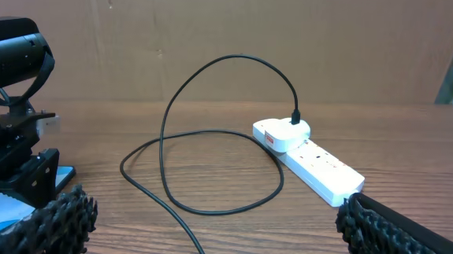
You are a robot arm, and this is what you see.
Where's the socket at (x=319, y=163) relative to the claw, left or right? It's right for the socket at (x=319, y=163).
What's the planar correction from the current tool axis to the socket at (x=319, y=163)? It's 13.7 centimeters right and 15.0 centimeters down in the gripper's frame.
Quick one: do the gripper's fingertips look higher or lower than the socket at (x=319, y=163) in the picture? In the picture, the gripper's fingertips appear lower than the socket at (x=319, y=163).
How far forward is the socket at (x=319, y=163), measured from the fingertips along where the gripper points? About 23.3 centimeters along the axis.
